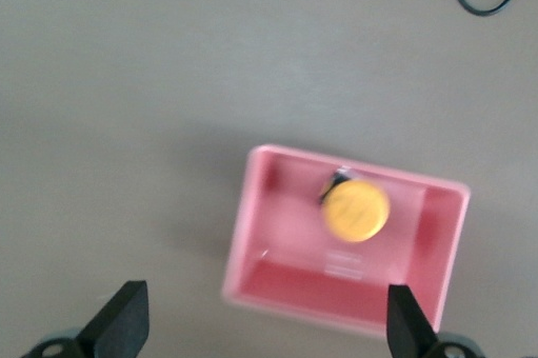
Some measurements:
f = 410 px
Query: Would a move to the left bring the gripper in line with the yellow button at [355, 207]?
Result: No
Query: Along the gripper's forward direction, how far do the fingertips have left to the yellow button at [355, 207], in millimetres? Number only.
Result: 93
